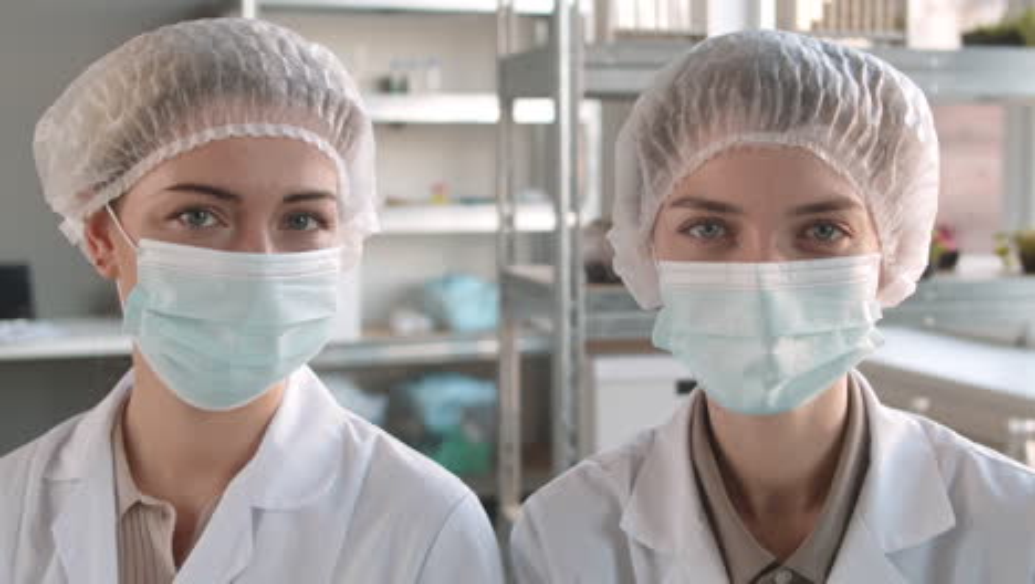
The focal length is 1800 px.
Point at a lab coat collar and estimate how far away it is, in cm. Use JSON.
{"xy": [275, 459], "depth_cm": 120.0}
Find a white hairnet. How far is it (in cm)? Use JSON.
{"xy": [202, 111], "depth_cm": 117.3}
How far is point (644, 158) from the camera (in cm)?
120.0
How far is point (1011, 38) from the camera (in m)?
1.79
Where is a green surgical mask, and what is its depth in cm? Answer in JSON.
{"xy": [231, 317], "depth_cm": 118.1}
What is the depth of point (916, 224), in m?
1.20
